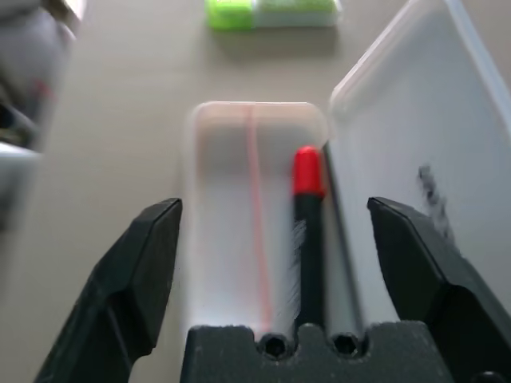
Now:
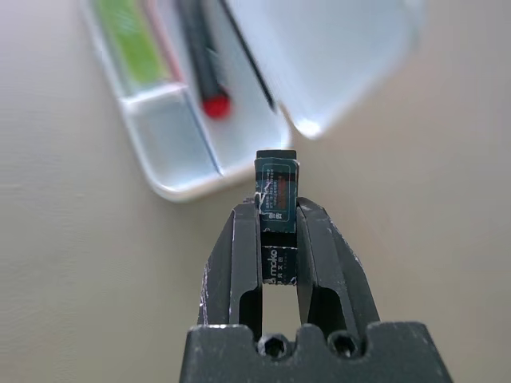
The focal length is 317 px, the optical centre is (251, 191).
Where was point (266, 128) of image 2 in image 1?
out of view
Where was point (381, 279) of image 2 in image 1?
out of view
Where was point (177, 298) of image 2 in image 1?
out of view
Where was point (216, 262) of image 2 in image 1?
on the gripper
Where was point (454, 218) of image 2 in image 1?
out of view
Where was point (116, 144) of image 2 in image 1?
[164, 359]
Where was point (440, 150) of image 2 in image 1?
out of view
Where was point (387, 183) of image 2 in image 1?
out of view
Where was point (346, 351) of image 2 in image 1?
on the gripper
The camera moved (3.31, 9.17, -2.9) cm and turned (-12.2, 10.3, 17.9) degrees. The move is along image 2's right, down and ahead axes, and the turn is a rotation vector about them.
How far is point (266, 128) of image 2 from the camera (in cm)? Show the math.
In image 1: out of view, so can't triangulate
Depth ≈ 19.5 cm
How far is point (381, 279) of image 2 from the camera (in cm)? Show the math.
In image 1: out of view, so can't triangulate
Depth ≈ 18.7 cm
